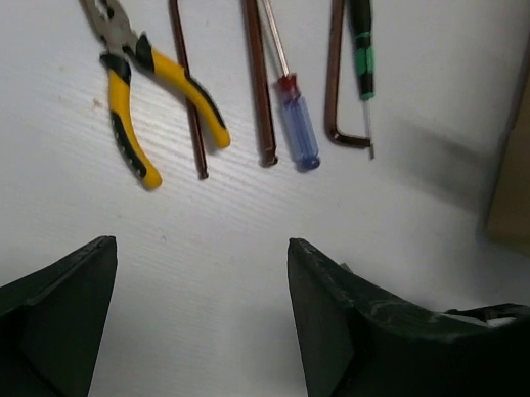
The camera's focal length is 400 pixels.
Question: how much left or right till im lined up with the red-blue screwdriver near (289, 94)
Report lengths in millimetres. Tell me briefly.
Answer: It comes to 61 millimetres to the right.

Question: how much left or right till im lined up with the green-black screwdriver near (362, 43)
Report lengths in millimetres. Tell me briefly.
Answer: It comes to 123 millimetres to the right.

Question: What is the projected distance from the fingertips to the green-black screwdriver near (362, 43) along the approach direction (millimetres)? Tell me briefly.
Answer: About 221 millimetres.

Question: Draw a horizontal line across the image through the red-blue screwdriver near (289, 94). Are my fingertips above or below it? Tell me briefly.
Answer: The fingertips appear below the red-blue screwdriver near (289, 94) in the image.

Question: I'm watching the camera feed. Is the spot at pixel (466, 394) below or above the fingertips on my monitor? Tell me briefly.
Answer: The spot at pixel (466, 394) appears below the fingertips in the photo.

